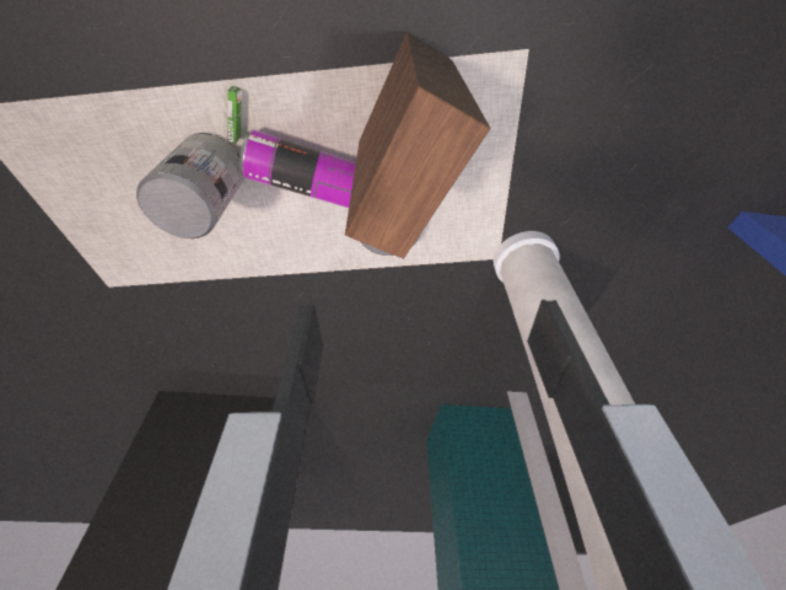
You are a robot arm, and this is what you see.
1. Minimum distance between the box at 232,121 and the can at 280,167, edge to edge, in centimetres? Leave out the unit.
1.2
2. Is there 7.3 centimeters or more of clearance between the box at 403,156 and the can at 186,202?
yes
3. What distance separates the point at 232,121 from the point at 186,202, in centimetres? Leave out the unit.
10.7
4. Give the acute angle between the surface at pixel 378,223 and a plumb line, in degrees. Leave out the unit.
90
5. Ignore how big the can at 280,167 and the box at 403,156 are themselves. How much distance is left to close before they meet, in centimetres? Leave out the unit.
1.6
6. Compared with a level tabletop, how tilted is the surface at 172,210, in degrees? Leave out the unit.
0
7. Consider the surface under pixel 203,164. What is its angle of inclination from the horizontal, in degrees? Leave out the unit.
90
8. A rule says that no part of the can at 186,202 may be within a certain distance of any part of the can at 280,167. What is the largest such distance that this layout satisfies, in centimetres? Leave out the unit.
0.7
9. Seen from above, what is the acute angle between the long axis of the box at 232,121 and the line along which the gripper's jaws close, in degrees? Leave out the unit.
72
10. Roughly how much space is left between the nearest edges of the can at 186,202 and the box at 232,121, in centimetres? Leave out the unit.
0.9
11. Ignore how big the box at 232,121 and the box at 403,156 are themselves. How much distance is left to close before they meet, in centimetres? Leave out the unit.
13.1
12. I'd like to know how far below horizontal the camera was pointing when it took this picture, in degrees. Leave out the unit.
46
